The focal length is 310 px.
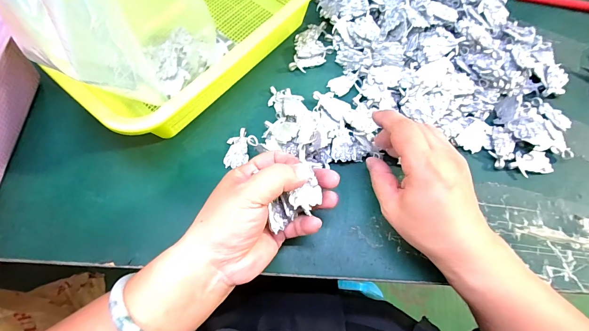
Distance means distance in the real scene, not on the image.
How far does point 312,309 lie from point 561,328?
0.187 meters

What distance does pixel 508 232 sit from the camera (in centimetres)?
28.0

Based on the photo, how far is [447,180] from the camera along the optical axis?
217mm

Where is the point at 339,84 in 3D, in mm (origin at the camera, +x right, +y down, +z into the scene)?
(50, -89, 342)

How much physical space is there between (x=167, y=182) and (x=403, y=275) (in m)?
0.235

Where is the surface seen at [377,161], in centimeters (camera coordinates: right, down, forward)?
(7.3, -0.3, 27.5)

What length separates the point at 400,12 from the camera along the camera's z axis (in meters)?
0.335

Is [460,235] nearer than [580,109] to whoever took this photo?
Yes

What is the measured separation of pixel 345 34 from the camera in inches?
14.06

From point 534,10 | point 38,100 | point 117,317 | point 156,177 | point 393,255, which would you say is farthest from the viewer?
point 534,10

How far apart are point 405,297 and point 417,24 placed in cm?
82.2

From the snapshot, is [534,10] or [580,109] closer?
[580,109]

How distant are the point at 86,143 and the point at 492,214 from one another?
1.342 feet

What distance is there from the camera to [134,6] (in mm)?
338

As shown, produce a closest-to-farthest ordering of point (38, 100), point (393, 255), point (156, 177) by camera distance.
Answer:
point (393, 255) < point (156, 177) < point (38, 100)

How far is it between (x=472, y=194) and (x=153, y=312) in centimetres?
24.4

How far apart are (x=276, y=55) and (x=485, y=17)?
232 millimetres

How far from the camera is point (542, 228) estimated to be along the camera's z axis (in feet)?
0.928

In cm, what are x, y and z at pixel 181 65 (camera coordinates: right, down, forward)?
(-12.0, -10.7, 32.8)

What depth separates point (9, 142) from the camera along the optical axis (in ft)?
0.996

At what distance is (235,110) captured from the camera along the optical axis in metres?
0.333

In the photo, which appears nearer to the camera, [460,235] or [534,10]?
[460,235]

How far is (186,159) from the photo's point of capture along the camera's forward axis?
31.4 centimetres
